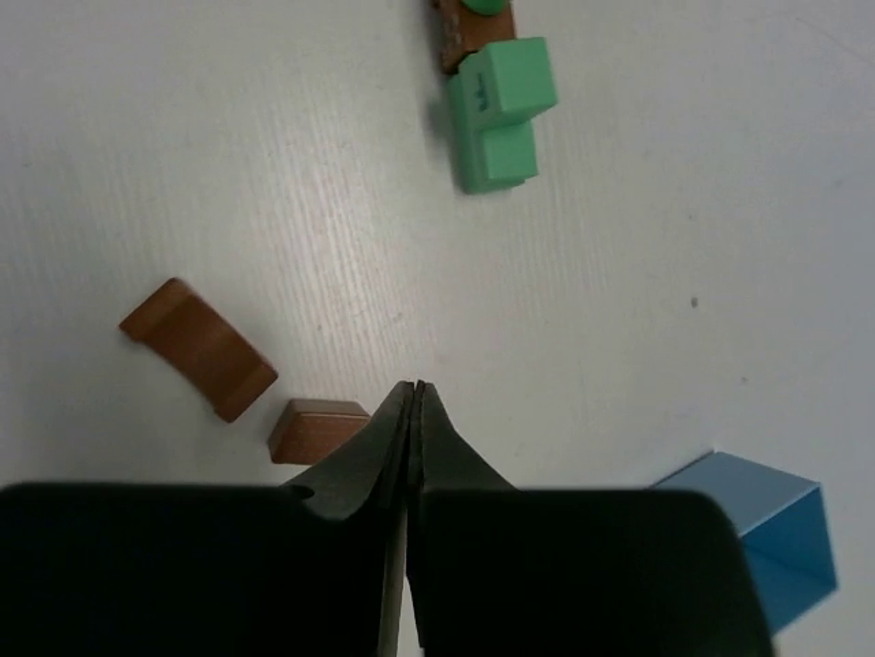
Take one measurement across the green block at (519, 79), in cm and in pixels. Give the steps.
Physical size: about 4.0 cm
Edges: (464, 91), (551, 73)
Size in pixels = sqrt((551 - 464)^2 + (91 - 73)^2) = 89 px
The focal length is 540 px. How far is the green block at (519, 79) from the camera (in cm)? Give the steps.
Depth = focal length * physical size / size in pixels = 540 * 4.0 / 89 = 24.3 cm
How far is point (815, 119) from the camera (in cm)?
37.8
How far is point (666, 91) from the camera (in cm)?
32.9
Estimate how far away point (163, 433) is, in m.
0.243
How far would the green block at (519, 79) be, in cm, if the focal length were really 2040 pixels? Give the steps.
Depth = focal length * physical size / size in pixels = 2040 * 4.0 / 89 = 91.7 cm
